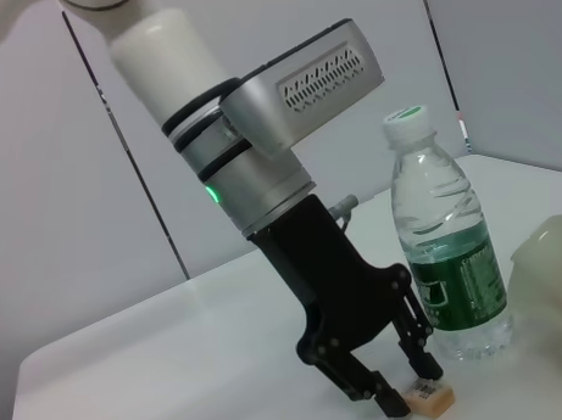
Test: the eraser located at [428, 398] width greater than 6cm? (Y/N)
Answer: N
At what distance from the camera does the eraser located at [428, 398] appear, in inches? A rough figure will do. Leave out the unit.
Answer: 19
